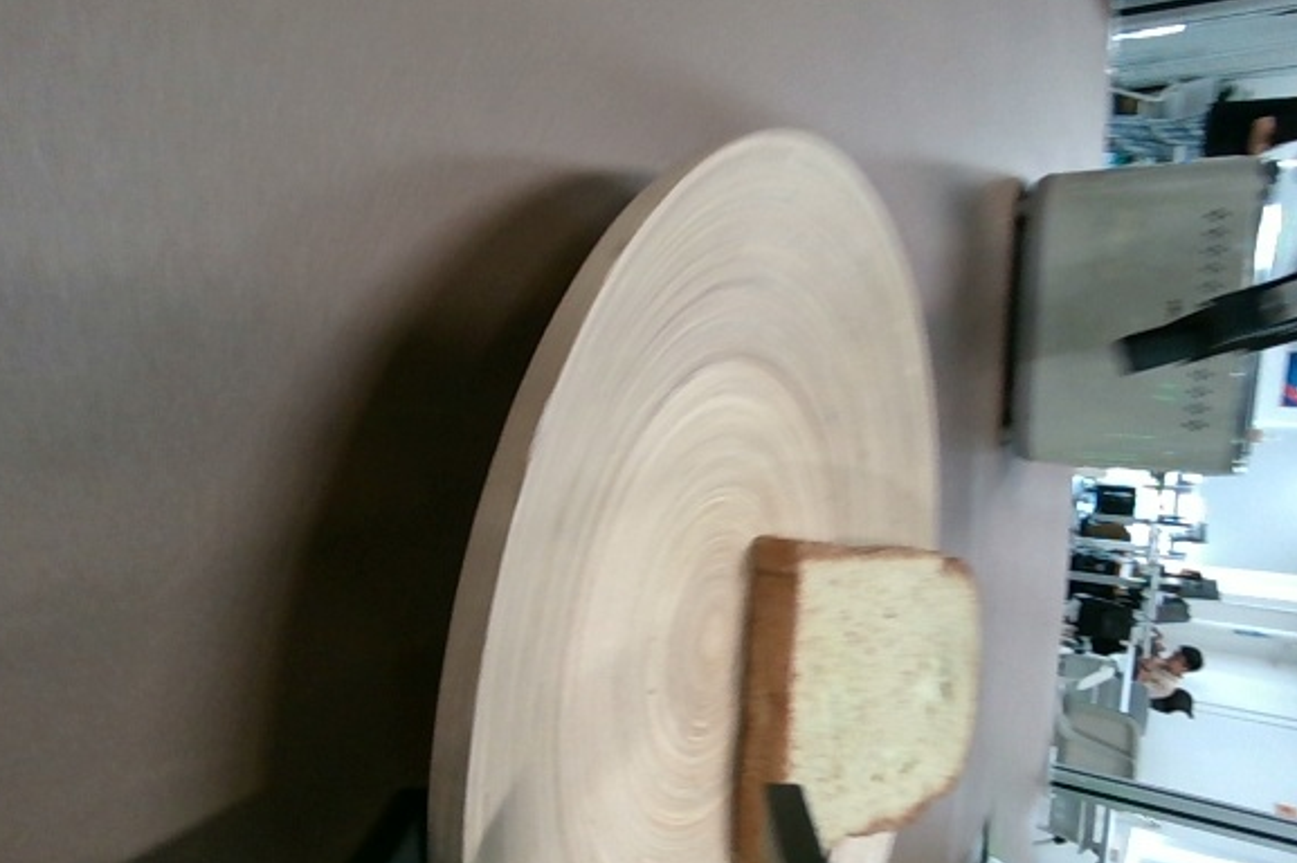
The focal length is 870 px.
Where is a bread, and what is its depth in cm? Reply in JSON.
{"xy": [864, 634], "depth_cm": 31.4}
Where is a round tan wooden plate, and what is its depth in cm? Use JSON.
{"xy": [729, 380], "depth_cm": 25.3}
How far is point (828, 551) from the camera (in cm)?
29.5
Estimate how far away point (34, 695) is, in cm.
12.2
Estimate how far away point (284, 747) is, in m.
0.158
